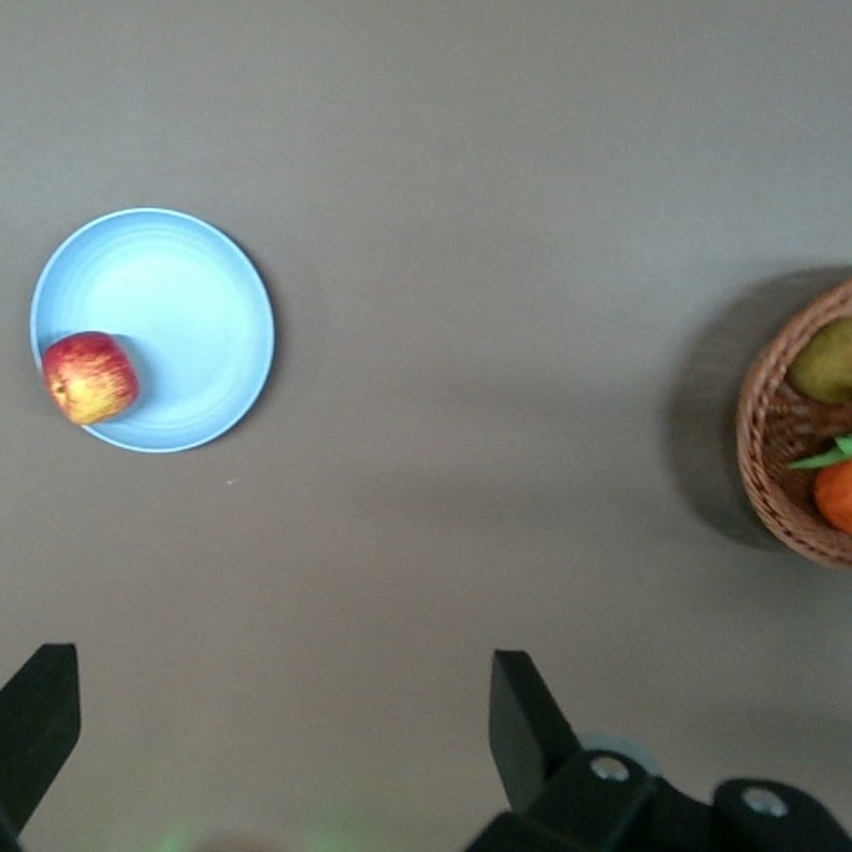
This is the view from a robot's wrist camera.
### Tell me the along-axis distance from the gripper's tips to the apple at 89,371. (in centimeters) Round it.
38 centimeters

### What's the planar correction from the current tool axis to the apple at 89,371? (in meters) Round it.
0.18 meters left and 0.07 meters up

